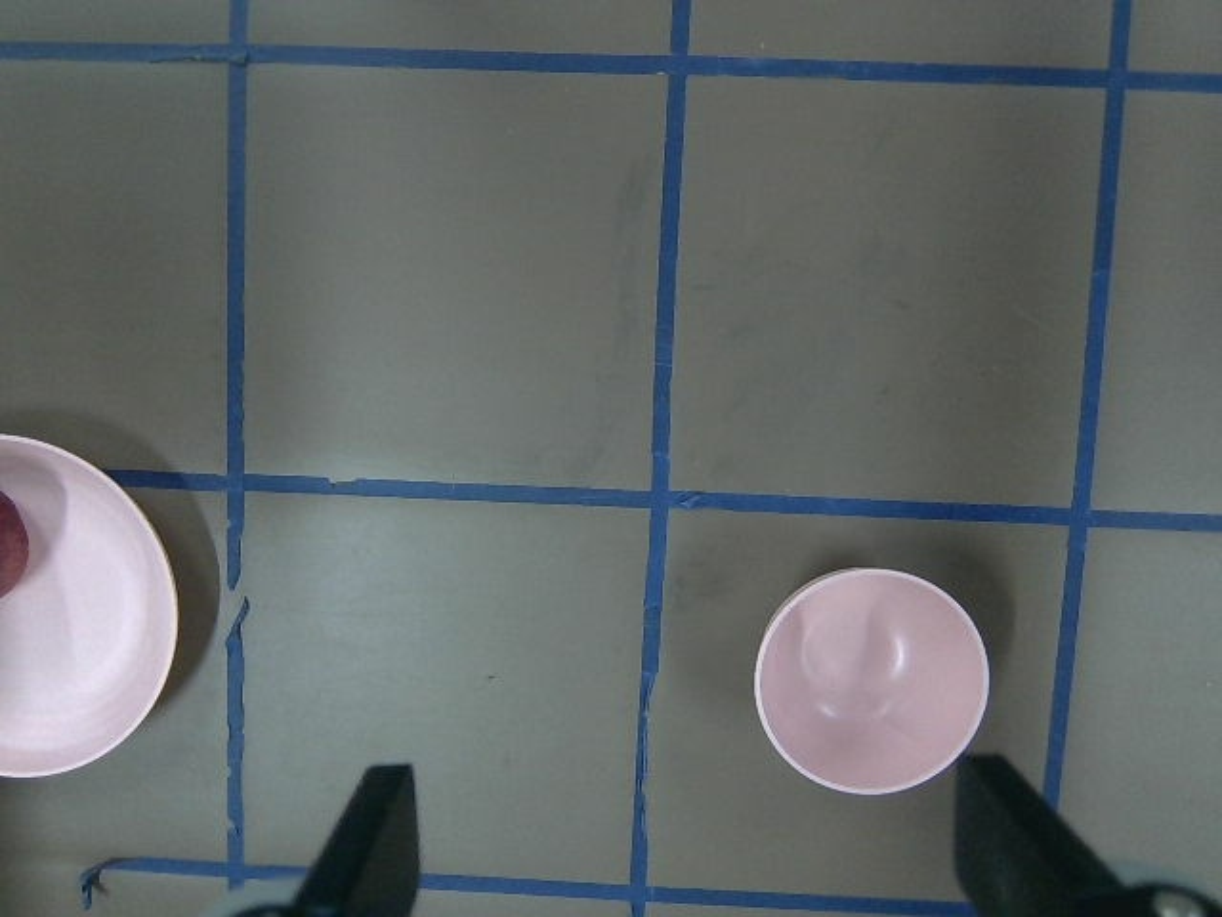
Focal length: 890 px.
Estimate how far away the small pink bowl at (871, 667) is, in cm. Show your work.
True span ≈ 12.1 cm
Edge pixels: (755, 682), (988, 682)
Span in the image = 988 − 755 = 233 px
Distance = focal length × true span ÷ span in the image = 890 × 12.1 ÷ 233 = 46.2 cm
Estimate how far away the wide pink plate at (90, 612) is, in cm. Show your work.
True span ≈ 17.0 cm
Edge pixels: (88, 465), (88, 761)
Span in the image = 761 − 465 = 296 px
Distance = focal length × true span ÷ span in the image = 890 × 17.0 ÷ 296 = 51.1 cm
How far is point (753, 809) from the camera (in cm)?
52.5
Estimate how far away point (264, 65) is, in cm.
48.3
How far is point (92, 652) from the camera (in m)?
0.520
